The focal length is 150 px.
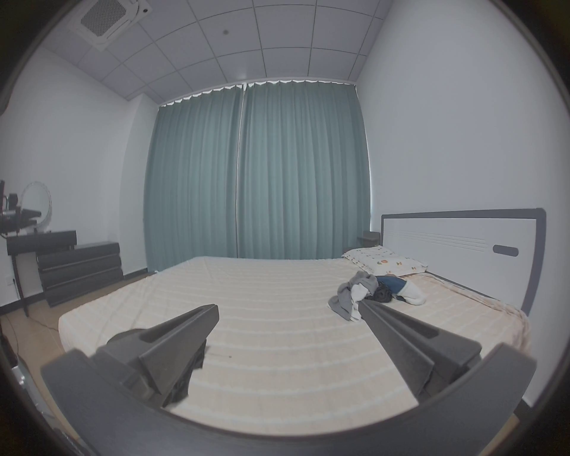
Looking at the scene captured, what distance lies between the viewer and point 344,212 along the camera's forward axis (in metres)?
1.84

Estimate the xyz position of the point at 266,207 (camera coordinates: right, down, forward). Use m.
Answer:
(-0.226, -0.251, 1.858)

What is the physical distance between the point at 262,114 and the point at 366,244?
216.7 centimetres

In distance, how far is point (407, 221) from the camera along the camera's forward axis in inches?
43.03

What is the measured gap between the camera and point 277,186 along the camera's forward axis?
1836 mm

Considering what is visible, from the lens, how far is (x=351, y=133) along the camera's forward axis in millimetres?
1753

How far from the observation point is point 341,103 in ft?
5.68

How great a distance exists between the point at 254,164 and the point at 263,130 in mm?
482

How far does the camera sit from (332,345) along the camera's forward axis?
0.41 meters

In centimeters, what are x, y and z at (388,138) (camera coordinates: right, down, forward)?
(107.4, -92.7, 126.6)

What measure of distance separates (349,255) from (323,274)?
1.633 ft

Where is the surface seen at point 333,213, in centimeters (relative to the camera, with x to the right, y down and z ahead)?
(59.4, -18.0, 183.5)

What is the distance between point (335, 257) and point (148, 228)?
9.191 ft

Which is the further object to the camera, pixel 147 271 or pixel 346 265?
pixel 147 271

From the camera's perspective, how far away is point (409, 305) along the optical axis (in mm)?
551

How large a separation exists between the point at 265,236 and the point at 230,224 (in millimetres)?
472

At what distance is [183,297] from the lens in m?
0.66

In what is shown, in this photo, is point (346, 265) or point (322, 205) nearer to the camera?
point (346, 265)

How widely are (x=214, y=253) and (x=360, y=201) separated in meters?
2.00

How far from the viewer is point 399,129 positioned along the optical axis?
1.07 meters
